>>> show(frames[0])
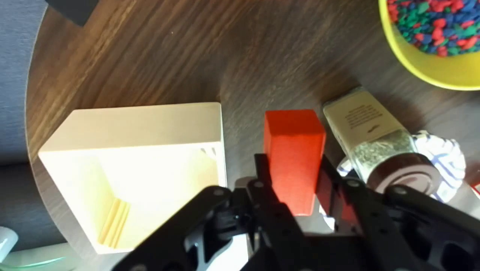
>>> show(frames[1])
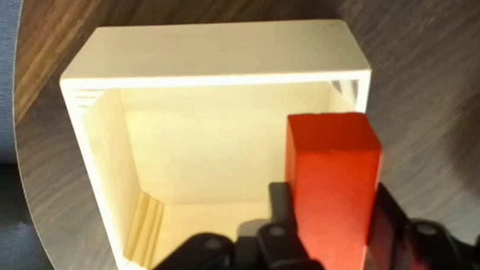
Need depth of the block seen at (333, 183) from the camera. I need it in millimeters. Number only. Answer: 147
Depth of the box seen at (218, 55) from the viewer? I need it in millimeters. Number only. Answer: 202
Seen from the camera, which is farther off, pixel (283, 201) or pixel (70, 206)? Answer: pixel (70, 206)
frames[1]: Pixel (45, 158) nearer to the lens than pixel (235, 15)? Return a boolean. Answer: false
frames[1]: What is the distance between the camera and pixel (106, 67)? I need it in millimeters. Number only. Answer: 194
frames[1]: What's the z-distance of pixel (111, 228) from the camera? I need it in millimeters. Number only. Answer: 235
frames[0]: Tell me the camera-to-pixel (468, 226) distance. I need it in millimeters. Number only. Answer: 97
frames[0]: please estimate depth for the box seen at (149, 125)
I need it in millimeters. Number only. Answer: 223
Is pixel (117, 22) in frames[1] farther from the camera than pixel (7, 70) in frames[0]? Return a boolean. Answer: false
